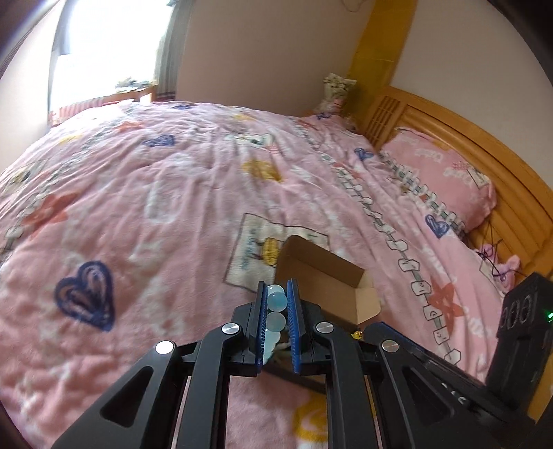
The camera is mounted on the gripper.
Please compare the pink pillow at (442, 172) and the pink patterned quilt at (155, 193) and say which is nearer to the camera. Answer: the pink patterned quilt
Please compare point (122, 217) and point (342, 118) and say which is nearer to the camera. Answer: point (122, 217)
Please compare point (312, 210) and the open cardboard box at (321, 276) and say which is nearer to the camera. Answer: the open cardboard box at (321, 276)
Please compare point (156, 151) and point (211, 135) and say which is nearer to the camera. Answer: point (156, 151)
Please compare point (199, 160) and point (110, 206) and say which is nearer to the camera. Answer: point (110, 206)
Give me the direct distance from the pink patterned quilt at (155, 193) to point (122, 217). Answer: 9.8 cm
